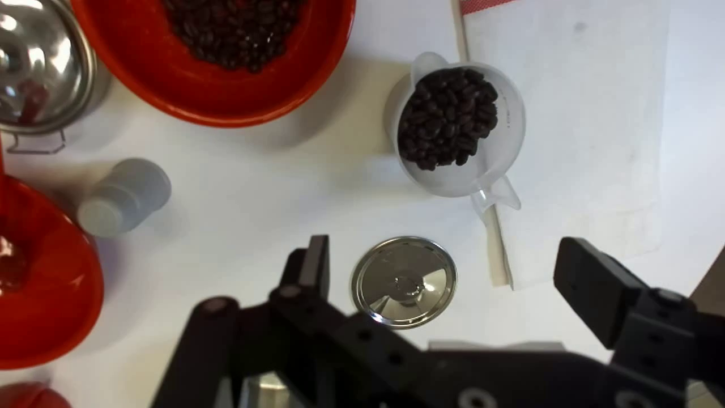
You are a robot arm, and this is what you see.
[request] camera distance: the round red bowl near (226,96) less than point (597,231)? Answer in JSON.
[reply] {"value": true}
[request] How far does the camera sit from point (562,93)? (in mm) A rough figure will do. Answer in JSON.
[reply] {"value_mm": 331}
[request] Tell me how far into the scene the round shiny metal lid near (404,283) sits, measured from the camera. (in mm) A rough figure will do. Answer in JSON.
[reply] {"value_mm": 378}
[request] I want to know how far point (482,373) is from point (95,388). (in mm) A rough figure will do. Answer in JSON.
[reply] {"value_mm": 432}
